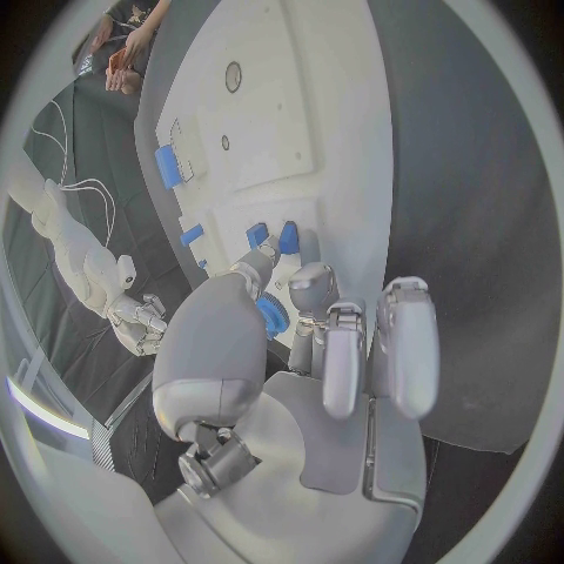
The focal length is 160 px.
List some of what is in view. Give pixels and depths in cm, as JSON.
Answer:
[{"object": "gear", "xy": [273, 315], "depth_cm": 21.3}]

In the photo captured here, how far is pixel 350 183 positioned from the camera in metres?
0.09

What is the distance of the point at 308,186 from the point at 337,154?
1.18 inches

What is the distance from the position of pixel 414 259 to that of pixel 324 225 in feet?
0.23

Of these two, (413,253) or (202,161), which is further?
(202,161)

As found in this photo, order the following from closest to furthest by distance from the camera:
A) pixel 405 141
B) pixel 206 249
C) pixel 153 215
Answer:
pixel 405 141 → pixel 206 249 → pixel 153 215

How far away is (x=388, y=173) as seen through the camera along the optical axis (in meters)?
0.07

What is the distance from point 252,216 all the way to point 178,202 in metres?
0.29

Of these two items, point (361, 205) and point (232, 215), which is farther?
point (232, 215)

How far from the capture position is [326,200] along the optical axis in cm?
10.8

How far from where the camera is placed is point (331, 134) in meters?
0.08

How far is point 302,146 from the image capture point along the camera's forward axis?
3.73 inches

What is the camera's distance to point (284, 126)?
0.09m

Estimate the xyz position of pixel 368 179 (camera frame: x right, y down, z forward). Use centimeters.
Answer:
(5.2, -5.2, 8.3)

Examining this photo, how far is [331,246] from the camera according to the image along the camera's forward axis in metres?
0.12

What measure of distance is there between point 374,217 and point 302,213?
0.06m

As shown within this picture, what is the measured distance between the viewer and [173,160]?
20.4cm

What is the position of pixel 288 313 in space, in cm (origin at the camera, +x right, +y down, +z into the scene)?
(0.5, 3.2, 21.2)
